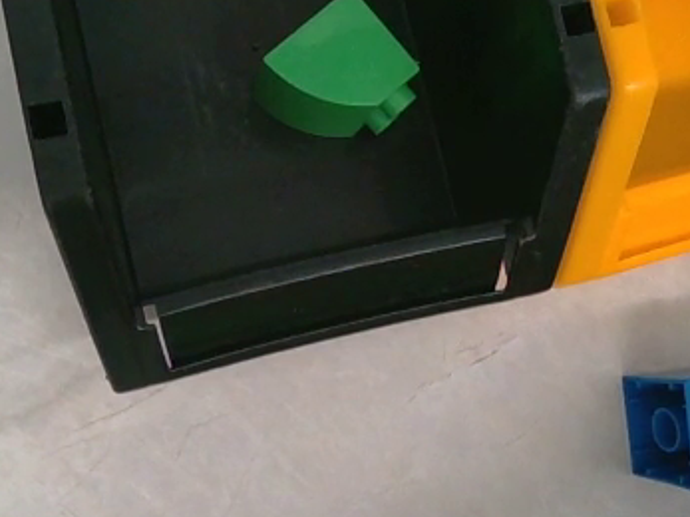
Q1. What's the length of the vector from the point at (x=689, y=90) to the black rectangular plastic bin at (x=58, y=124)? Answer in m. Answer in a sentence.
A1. My estimate is 0.206m.

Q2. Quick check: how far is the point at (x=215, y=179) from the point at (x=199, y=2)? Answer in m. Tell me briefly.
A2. About 0.053m apart.

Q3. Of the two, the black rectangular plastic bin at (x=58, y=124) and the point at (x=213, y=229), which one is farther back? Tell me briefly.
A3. Probably the point at (x=213, y=229).

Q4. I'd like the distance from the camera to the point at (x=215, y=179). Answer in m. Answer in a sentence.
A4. The point at (x=215, y=179) sits about 0.229m away.

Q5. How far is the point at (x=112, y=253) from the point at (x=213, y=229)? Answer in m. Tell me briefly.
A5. Just about 0.067m.

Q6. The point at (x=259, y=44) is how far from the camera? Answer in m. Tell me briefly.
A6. Approximately 0.237m.

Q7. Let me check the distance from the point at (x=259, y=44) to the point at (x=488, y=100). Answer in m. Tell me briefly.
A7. 0.073m

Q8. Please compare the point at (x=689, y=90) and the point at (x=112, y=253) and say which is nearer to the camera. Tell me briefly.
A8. Should be the point at (x=112, y=253).

